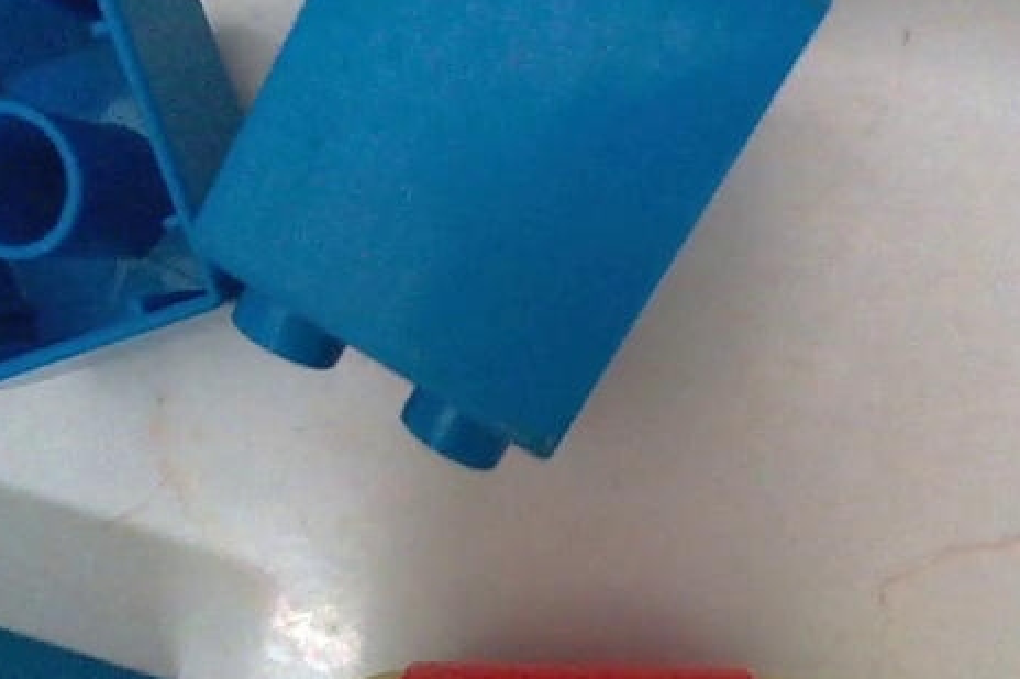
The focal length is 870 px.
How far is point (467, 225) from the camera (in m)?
0.061
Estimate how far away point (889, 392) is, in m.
0.092
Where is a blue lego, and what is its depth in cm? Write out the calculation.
Pixel: (519, 84)
Endpoints: (300, 16), (678, 250)
Size in the image = √((678 - 300)² + (250 - 16)²) = 445 px
Actual size ≈ 3.1 cm
Distance = focal length × actual size / size in the image = 870 × 3.1 / 445 = 6.1 cm
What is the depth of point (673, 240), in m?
0.061
